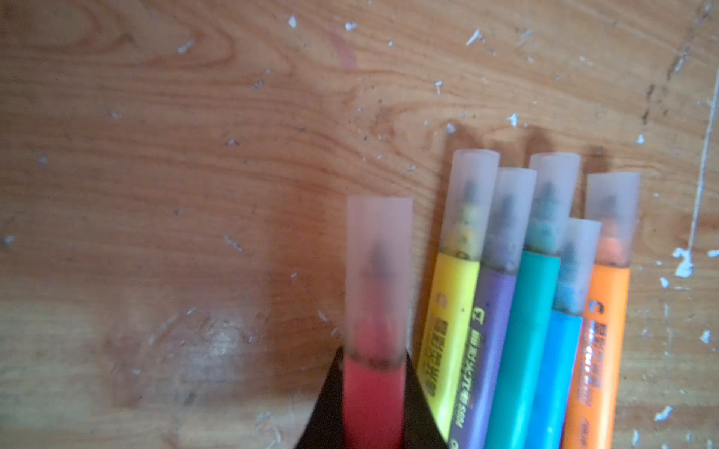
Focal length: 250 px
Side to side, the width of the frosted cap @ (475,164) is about 0.015 meters.
